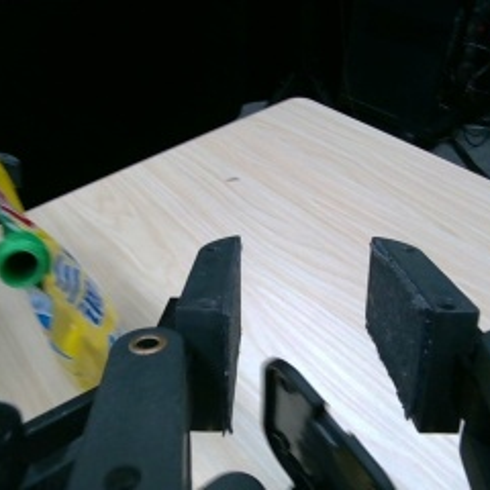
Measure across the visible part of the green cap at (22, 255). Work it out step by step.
Actual span ≈ 2.2 cm
Endpoints: (22, 231), (22, 286)
Apparent span = 286 - 231 = 55 px
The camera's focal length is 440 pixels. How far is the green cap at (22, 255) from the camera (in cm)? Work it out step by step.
Depth = focal length * actual span / apparent span = 440 * 2.2 / 55 = 17.6 cm
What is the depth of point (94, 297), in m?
0.24
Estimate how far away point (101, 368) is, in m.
0.23
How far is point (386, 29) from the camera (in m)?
1.42
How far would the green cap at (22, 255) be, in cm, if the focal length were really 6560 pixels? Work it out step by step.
Depth = focal length * actual span / apparent span = 6560 * 2.2 / 55 = 262.4 cm
